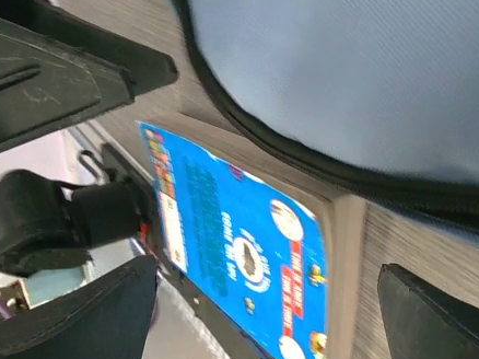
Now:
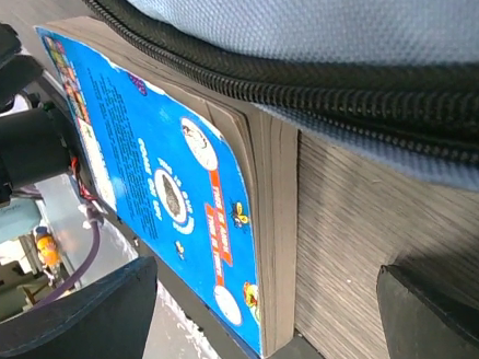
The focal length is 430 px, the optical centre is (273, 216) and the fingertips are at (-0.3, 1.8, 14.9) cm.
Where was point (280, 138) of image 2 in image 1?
[353, 218]
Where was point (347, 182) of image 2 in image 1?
[403, 251]
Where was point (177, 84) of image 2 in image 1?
[273, 175]
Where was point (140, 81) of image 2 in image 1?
[238, 170]
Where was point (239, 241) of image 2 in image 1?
[312, 297]
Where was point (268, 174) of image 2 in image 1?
[343, 244]
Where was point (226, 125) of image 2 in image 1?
[316, 207]
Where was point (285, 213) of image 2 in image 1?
[351, 276]
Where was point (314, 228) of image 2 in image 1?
[374, 288]
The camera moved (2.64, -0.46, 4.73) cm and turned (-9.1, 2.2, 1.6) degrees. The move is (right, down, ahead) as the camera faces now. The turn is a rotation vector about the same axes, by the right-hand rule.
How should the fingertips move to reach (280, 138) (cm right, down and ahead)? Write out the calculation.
Match in image 1: (353, 218)
Lens distortion: small
Without the rotation = (353, 218) rotated by (9.1, -2.2, -1.6) degrees = (336, 147)
Shift in x = 336 - 280 = 56 px
Pixels from centre = 336 - 273 = 63 px
Depth = (focal length · move right - pixels from centre · move ahead) / shift = (430 · 2.64 - 63 · 4.73) / 56 = (1135.2 - 297.99) / 56 = 837.21 / 56 = 15.0 cm
Right of the camera = (x - centre x) · depth / focal length = (280 - 273) · 15.0 / 430 = 0.2 cm
Down from the camera = (y - centre y) · depth / focal length = (138 - 216) · 15.0 / 430 = -2.7 cm
From the fingertips = (right, down, depth) - fingertips = (0.2, -2.7, 15.0) - (-0.3, 1.8, 14.9) = (0.5, -4.5, 0.1) cm
Is that point where the fingertips would close? no
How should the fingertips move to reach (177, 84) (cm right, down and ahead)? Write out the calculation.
Match in image 1: (273, 175)
Lens distortion: small
Without the rotation = (273, 175) rotated by (9.1, -2.2, -1.6) degrees = (254, 105)
Shift in x = 254 - 177 = 77 px
Pixels from centre = 254 - 273 = -19 px
Depth = (focal length · move right - pixels from centre · move ahead) / shift = (430 · 2.64 - (-19) · 4.73) / 77 = (1135.2 - (-89.87)) / 77 = 1225.07 / 77 = 15.9 cm
Right of the camera = (x - centre x) · depth / focal length = (177 - 273) · 15.9 / 430 = -3.5 cm
Down from the camera = (y - centre y) · depth / focal length = (84 - 216) · 15.9 / 430 = -4.9 cm
From the fingertips = (right, down, depth) - fingertips = (-3.5, -4.9, 15.9) - (-0.3, 1.8, 14.9) = (-3.2, -6.7, 1.0) cm
Is that point where the fingertips would close? no
